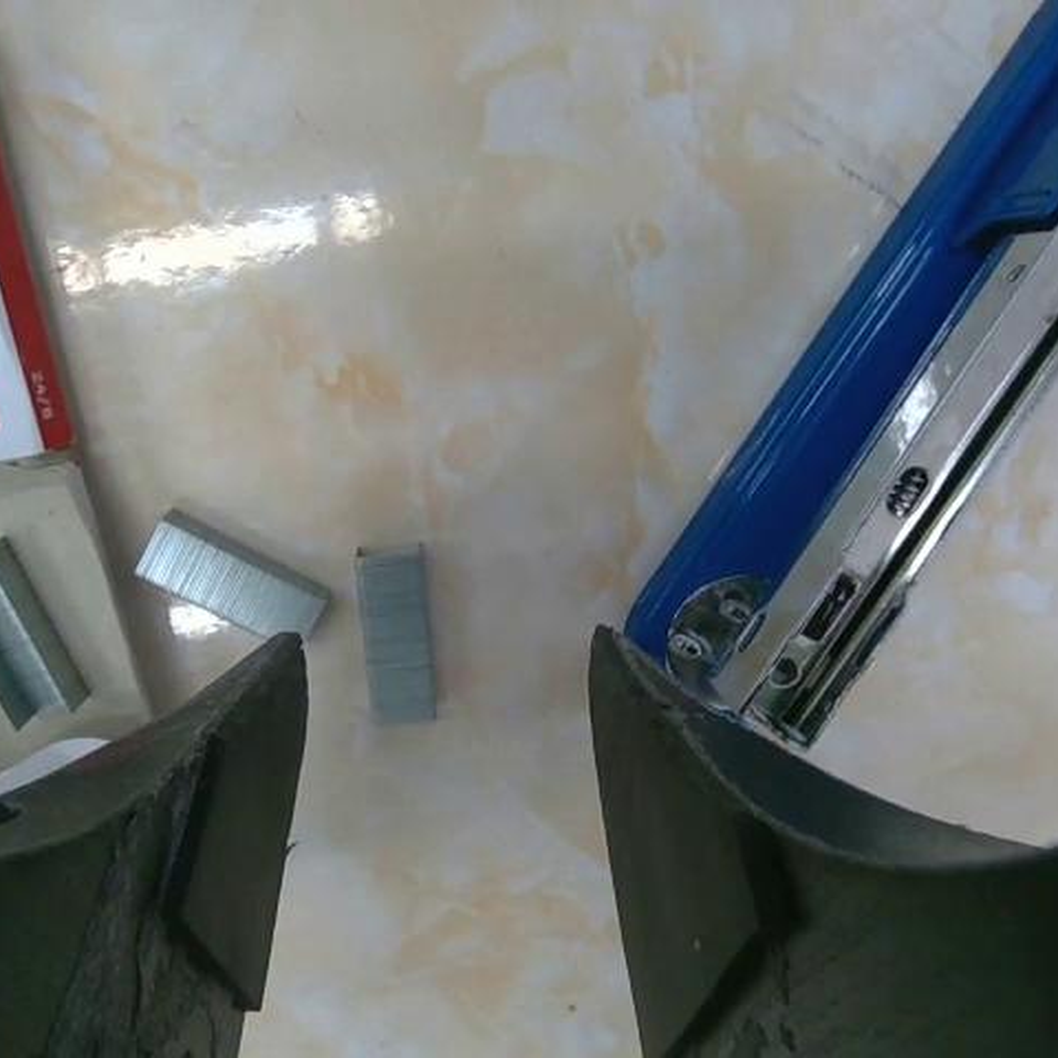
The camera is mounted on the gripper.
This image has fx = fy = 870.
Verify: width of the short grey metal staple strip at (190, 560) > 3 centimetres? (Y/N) N
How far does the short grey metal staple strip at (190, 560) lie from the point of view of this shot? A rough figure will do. That's 16 centimetres.
